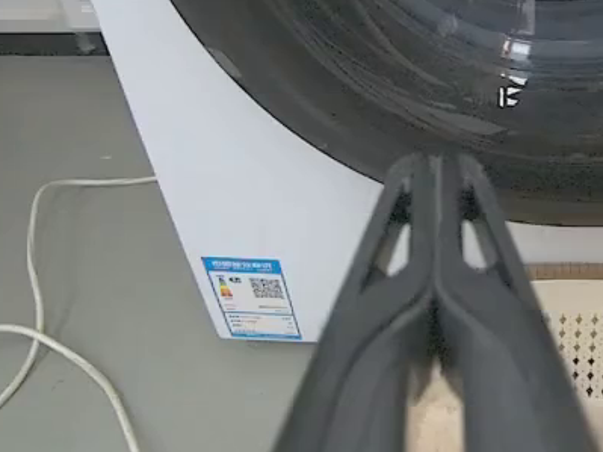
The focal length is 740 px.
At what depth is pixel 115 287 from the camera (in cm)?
85.5

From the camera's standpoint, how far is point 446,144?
447mm

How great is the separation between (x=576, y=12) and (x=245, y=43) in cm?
21.3

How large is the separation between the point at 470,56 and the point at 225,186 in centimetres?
22.0

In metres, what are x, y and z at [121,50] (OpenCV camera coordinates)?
(-0.118, -0.117, 0.516)

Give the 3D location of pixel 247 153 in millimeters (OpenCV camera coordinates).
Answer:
(-38, -53, 554)

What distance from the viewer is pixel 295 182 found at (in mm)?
563

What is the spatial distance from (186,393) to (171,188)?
0.227m

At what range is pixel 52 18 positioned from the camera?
121.9 cm

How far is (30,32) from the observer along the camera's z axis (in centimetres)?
124.8

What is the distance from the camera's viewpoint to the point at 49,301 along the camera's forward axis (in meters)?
0.861

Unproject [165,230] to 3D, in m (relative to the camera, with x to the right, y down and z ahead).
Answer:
(-0.150, 0.003, 0.902)

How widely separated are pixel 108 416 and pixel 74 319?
0.135m

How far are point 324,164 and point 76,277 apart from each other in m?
0.431

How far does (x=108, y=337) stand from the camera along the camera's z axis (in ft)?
2.646

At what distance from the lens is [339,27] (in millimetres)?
436

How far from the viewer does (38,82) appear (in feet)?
3.960

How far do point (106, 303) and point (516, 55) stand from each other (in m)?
0.542
